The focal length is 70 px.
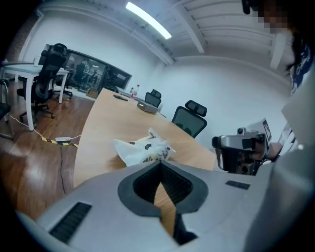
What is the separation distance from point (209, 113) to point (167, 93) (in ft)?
4.349

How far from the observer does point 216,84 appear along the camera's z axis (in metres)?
1.253

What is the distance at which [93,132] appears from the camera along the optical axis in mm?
154

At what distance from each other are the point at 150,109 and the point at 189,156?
1.907 ft

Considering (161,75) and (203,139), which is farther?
(161,75)

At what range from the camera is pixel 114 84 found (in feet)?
7.409

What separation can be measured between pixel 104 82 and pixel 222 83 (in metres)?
2.834

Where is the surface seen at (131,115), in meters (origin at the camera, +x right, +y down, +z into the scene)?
(-0.159, -0.056, 0.422)

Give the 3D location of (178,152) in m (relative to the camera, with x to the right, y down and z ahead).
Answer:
(0.085, 0.118, 0.295)

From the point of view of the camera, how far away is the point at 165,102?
2.138 meters

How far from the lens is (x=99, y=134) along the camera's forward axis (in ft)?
0.541

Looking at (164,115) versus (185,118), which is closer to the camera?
(185,118)

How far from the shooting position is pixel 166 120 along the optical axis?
0.870 meters

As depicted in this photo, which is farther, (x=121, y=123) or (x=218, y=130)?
(x=218, y=130)

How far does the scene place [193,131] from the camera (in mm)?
1036

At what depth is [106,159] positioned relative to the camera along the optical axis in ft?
0.394

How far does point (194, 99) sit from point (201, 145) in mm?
1325
